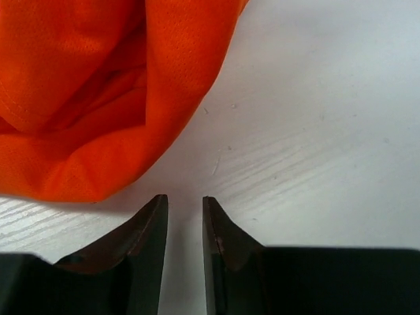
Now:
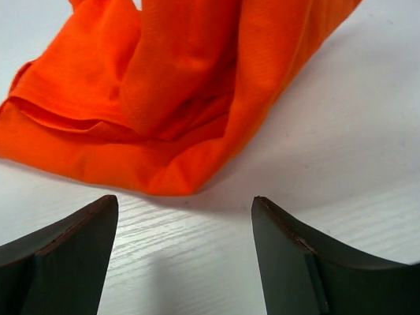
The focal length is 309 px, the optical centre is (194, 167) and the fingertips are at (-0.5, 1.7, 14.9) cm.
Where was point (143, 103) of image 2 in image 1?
[22, 97]
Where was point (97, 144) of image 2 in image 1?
out of view
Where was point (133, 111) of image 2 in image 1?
[11, 107]
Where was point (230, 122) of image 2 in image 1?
[149, 124]
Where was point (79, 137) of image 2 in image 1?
out of view
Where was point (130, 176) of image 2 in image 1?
[15, 178]
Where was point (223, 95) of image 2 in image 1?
[130, 70]
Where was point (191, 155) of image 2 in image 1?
[97, 152]
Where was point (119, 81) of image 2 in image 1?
out of view
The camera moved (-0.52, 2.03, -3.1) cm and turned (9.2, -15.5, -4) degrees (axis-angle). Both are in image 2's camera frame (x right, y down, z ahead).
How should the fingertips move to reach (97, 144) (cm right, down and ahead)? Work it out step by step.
In image 1: out of view, so can't triangulate
Estimated depth: about 20.2 cm
Right of the camera = (x - centre x) * depth / focal length = (97 - 194) * 20.2 / 309 = -6.3 cm
Down from the camera = (y - centre y) * depth / focal length = (144 - 167) * 20.2 / 309 = -1.5 cm
From the fingertips = (right, down, depth) - fingertips = (-6.3, -1.5, 20.2) - (-0.5, 1.7, 14.9) = (-5.8, -3.2, 5.3) cm
Is that point where the fingertips would close? no
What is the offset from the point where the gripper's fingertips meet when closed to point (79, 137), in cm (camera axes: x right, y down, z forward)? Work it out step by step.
In image 1: out of view, so can't triangulate
Estimated depth: about 20.8 cm
Right of the camera = (x - centre x) * depth / focal length = (79 - 194) * 20.8 / 309 = -7.7 cm
Down from the camera = (y - centre y) * depth / focal length = (137 - 167) * 20.8 / 309 = -2.0 cm
From the fingertips = (right, down, depth) - fingertips = (-7.7, -2.0, 20.8) - (-0.5, 1.7, 14.9) = (-7.2, -3.7, 5.9) cm
Is that point where the fingertips would close? no
